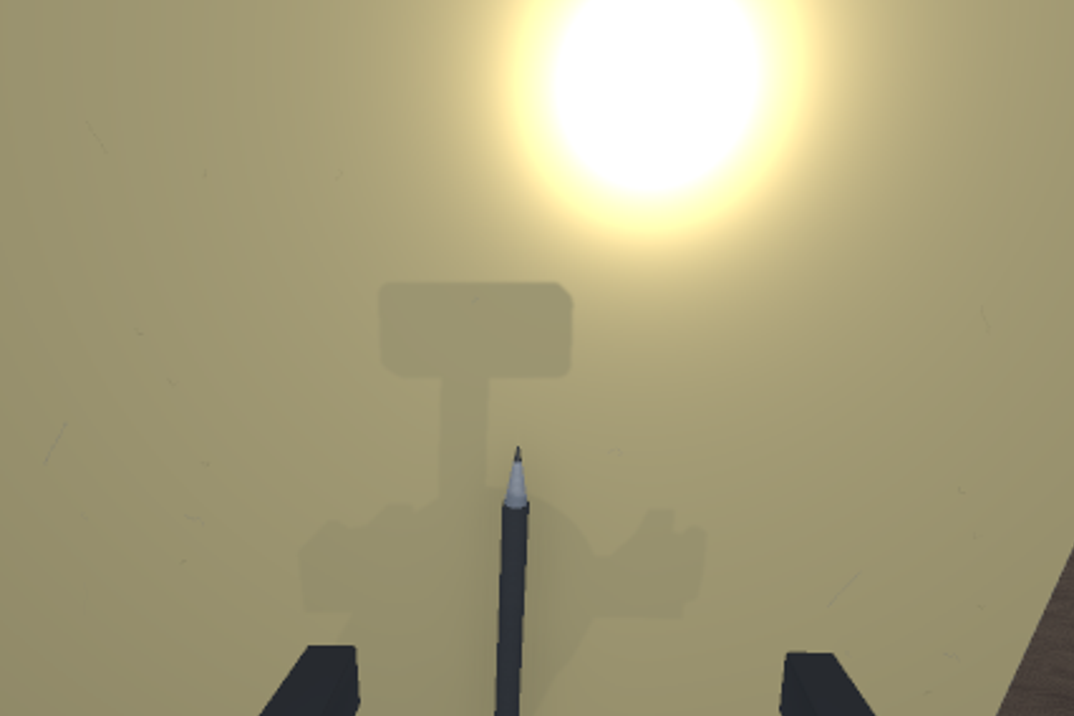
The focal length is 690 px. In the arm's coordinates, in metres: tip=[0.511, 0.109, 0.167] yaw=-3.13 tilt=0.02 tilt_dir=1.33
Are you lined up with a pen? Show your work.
Pen: pixel (510, 608)
Going straight down, the gripper lands at: (572, 452)
Error right in the picture ≈ -0.022 m
Error up in the picture ≈ -0.058 m
Picture right, in the arm's axes = (cos(yaw), sin(yaw)) = (cos(-3.13), sin(-3.13)) = (-1.000, -0.012)
Picture up, in the arm's axes = (-sin(yaw), cos(yaw)) = (0.012, -1.000)
Move = error right · picture right + error up · picture up = -0.022 · (-1.000, -0.012) + (-0.058) · (0.012, -1.000) = (0.021, 0.058) m
Goal = tip + move = (0.511, 0.109) + (0.021, 0.058) = (0.532, 0.167) m
Length of the move = √(0.021² + 0.058²) = 0.062 m
Lined up (within 0.02 m)? 0.062 ≥ 0.02, so no
